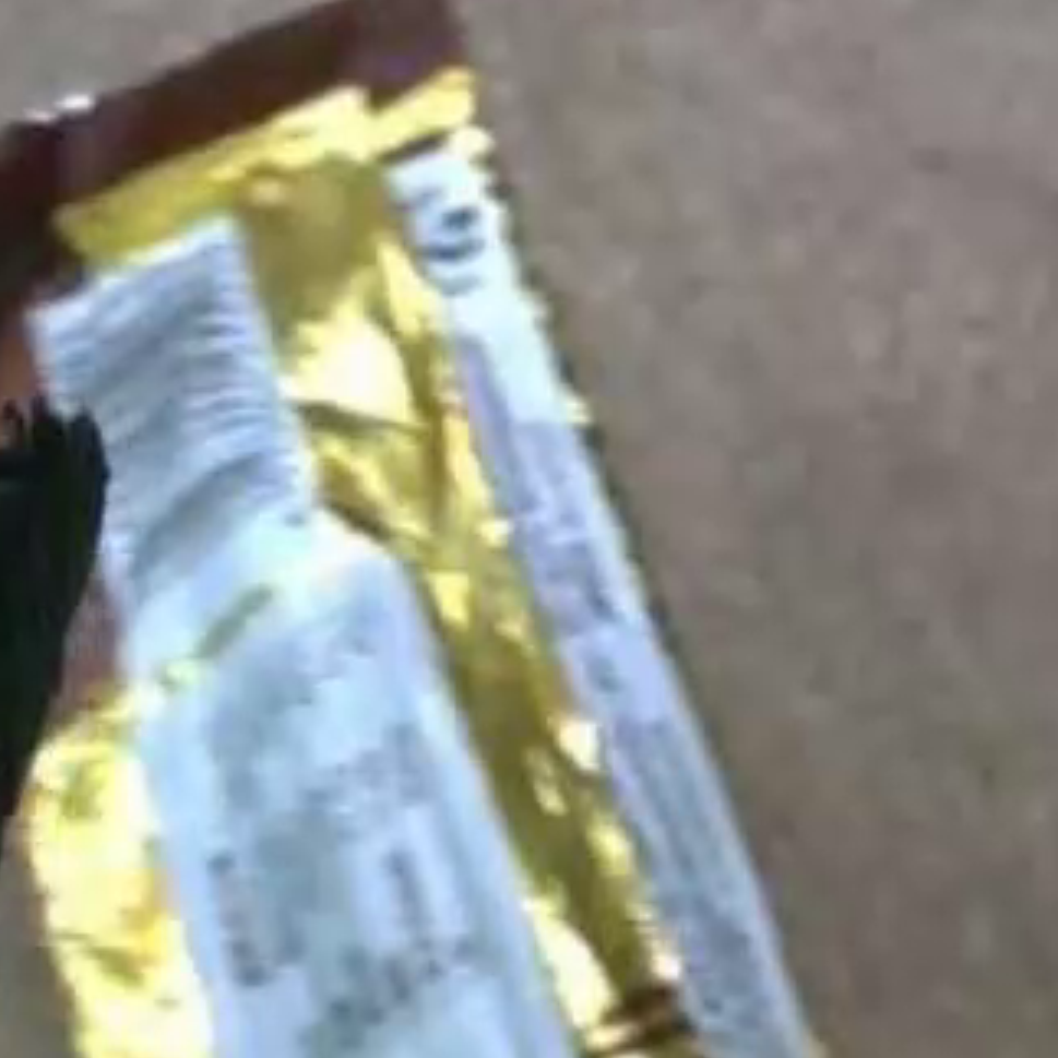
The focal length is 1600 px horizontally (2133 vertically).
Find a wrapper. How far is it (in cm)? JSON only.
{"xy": [434, 768], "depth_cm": 16.3}
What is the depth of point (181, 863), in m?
0.165
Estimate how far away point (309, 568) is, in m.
0.172
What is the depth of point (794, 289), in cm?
20.5
